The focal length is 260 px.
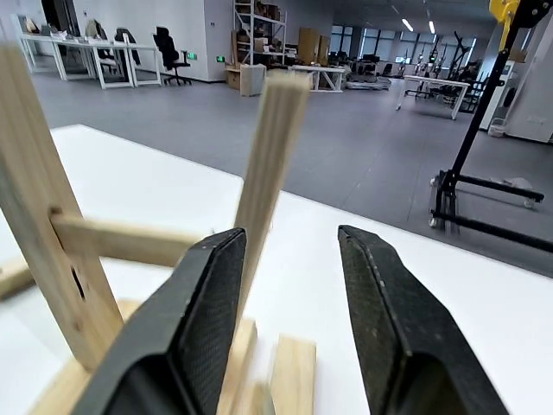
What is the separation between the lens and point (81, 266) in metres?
0.17

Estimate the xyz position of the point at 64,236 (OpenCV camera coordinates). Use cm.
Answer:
(-13.0, 1.0, 15.4)

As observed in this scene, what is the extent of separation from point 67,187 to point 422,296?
0.627 feet

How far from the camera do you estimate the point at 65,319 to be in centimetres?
18.1

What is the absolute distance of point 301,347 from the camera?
0.792 ft

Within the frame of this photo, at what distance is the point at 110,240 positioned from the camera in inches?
5.86

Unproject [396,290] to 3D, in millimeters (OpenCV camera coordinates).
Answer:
(26, 16, 61)

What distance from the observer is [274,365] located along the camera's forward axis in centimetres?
22.5

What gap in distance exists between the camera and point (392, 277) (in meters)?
0.06

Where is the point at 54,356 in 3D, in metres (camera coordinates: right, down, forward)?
(-0.216, 0.127, 0.242)

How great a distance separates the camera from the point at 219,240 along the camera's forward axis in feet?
0.26

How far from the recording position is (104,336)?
0.20 meters

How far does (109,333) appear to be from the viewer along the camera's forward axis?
0.664ft
